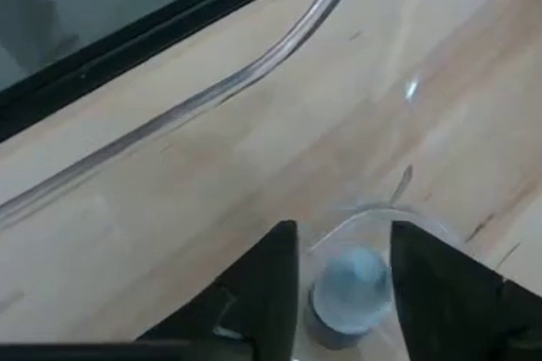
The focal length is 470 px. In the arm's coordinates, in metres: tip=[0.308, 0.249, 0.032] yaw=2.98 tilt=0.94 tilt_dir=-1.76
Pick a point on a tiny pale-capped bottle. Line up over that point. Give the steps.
Tiny pale-capped bottle: pixel (351, 292)
Where the gripper would land: (345, 276)
Error right in the picture ≈ 0.002 m
Error up in the picture ≈ -0.005 m
Picture right, in the arm's axes = (cos(yaw), sin(yaw)) = (cos(2.98), sin(2.98)) = (-0.987, 0.161)
Picture up, in the arm's axes = (-sin(yaw), cos(yaw)) = (-0.161, -0.987)
Move = error right × picture right + error up × picture up = 0.002 × (-0.987, 0.161) + (-0.005) × (-0.161, -0.987) = (-0.001, 0.005) m
Goal = tip + move = (0.308, 0.249) + (-0.001, 0.005) = (0.307, 0.254) m
Length of the move = √((-0.001)² + 0.005²) = 0.005 m
Lined up to begin with (within 0.02 m)? 0.005 < 0.02, so yes
